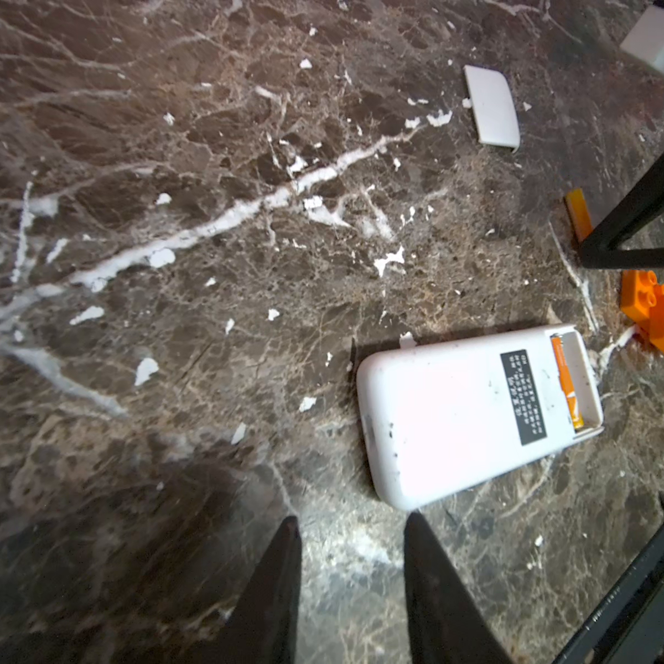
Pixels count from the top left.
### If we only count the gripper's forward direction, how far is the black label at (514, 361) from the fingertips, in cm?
7.8 cm.

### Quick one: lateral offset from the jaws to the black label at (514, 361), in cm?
Right by 7.5 cm.

